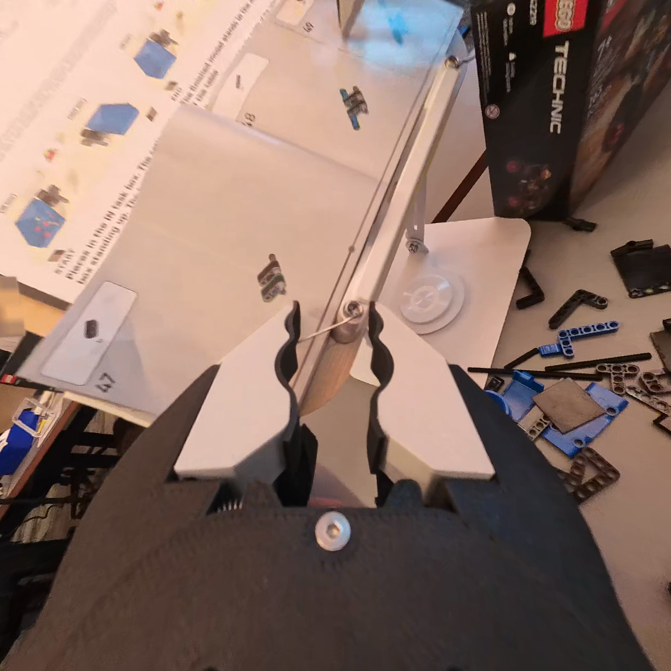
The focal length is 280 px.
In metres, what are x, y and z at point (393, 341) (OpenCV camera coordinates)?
(0.021, 0.002, 0.104)

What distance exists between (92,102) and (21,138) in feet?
0.159

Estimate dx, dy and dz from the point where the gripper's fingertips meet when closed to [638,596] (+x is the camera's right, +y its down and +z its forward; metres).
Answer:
(0.183, 0.174, 0.019)

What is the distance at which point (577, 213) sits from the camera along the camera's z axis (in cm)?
27.6

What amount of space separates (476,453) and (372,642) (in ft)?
0.137

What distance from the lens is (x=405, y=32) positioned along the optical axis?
0.674 ft

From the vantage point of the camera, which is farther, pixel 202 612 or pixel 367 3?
pixel 367 3

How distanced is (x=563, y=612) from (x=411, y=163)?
0.200 metres

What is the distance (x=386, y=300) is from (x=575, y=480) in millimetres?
248

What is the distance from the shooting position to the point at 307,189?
0.165 metres

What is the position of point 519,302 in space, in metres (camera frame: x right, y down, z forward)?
(0.175, -0.031, 0.268)

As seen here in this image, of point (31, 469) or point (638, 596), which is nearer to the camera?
point (638, 596)

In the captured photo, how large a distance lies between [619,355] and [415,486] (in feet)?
0.840

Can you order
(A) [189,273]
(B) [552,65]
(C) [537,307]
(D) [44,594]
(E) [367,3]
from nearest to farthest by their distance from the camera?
(A) [189,273], (B) [552,65], (E) [367,3], (C) [537,307], (D) [44,594]

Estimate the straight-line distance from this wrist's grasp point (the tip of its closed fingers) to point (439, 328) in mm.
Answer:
193

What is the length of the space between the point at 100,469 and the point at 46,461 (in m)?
0.906

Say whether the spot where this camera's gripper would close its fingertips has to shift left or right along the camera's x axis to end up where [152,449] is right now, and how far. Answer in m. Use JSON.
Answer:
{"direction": "left", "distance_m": 0.044}

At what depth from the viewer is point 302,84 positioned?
0.618 feet

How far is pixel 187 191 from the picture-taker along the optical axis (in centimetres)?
15.9

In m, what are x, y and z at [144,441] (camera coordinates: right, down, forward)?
(-0.046, 0.026, 0.068)

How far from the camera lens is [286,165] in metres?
0.167

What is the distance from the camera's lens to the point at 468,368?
0.273 metres

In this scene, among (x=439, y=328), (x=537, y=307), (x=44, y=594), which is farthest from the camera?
(x=44, y=594)

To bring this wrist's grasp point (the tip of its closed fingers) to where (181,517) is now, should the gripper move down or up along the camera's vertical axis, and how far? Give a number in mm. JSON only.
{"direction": "down", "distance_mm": 51}

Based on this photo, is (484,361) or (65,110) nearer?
(65,110)

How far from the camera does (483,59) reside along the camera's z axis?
0.196m

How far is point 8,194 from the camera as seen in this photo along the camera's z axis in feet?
0.550
